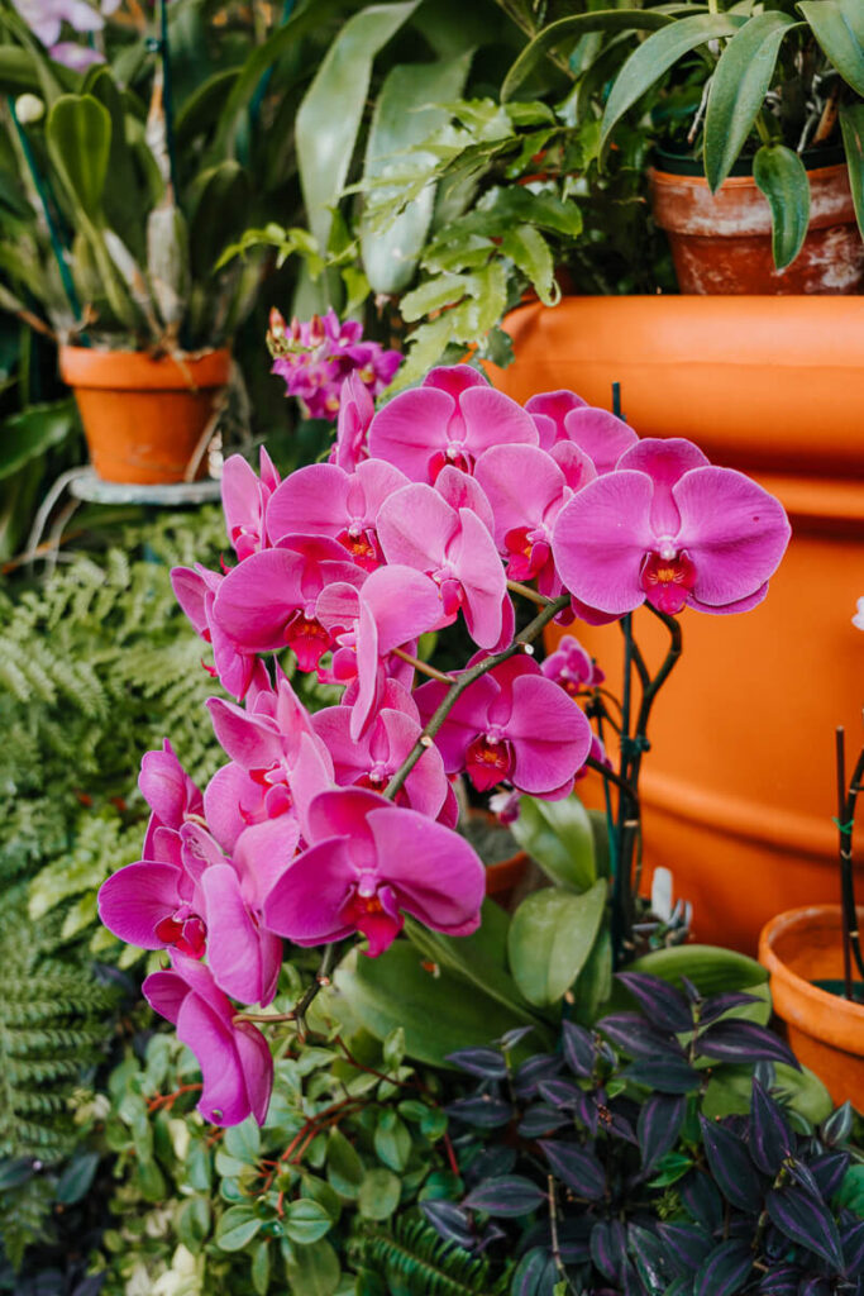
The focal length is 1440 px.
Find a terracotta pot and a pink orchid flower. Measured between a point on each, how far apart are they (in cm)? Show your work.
Terracotta pot: at (144, 409), depth ≈ 123.9 cm
Pink orchid flower: at (668, 534), depth ≈ 64.2 cm
Offset in the image plane ≈ 38.5 cm
Depth offset = 123.9 - 64.2 = 59.7 cm
Total distance = √(offset in the image plane² + depth offset²) = √(38.5² + 59.7²) = 71.0 cm
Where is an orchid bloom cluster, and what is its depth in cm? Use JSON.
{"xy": [390, 729], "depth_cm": 61.4}
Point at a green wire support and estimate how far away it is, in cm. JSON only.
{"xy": [48, 217], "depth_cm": 123.2}
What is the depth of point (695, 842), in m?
0.931
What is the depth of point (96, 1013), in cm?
101.4
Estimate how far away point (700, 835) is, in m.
0.927
